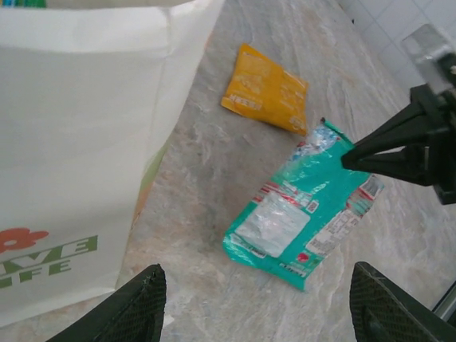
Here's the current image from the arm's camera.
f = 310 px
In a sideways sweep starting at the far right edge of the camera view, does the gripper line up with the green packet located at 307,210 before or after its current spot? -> before
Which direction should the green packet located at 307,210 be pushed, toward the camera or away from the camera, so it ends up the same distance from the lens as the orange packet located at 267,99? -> away from the camera
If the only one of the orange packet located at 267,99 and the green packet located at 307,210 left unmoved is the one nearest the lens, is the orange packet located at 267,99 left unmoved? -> no
